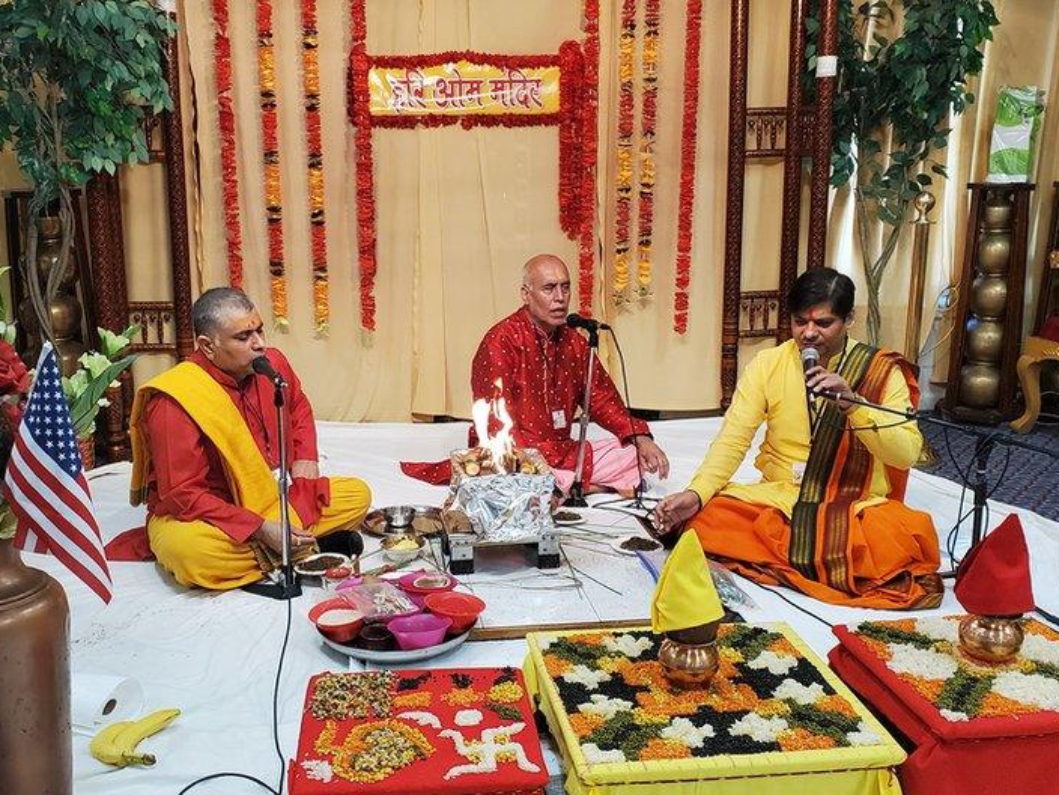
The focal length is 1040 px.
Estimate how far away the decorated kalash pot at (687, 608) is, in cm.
193.3
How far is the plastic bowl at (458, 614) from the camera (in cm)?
279.7
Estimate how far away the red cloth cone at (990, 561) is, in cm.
204.3
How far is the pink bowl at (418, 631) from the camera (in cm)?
268.4
